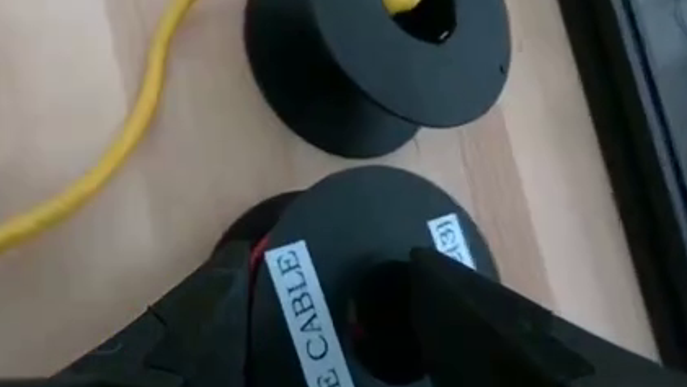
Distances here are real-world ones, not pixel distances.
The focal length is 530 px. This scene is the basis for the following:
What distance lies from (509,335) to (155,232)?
3.25 inches

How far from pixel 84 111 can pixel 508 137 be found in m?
0.14

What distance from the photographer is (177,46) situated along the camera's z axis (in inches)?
5.17

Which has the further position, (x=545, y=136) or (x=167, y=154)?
(x=545, y=136)

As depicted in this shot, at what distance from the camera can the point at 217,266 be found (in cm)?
9.0

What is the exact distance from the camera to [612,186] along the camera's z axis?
22.7 centimetres

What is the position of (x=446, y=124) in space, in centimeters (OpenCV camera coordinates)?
(2.5, -1.7, 13.2)

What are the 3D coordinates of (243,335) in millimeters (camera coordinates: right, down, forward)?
(-18, 26, 95)

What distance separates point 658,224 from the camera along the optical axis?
0.22m

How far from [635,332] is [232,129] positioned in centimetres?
17.8

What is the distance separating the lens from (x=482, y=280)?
0.09 meters

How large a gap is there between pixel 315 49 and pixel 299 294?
0.239ft

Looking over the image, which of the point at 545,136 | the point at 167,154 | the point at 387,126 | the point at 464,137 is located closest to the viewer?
the point at 167,154

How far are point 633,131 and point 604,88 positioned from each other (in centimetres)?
2.0

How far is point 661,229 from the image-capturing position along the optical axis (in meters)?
0.22

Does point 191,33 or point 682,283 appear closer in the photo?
point 191,33

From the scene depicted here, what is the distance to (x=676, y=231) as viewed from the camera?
21.6 cm

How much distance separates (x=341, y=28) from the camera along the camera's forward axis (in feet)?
0.39

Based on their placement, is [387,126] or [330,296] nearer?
[330,296]

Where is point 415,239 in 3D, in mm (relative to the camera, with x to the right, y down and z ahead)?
(16, 10, 122)

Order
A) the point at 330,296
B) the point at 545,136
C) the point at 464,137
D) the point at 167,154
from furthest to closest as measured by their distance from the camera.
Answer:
the point at 545,136
the point at 464,137
the point at 167,154
the point at 330,296

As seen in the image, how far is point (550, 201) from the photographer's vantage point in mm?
204

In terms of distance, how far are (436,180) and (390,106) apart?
2.19 inches
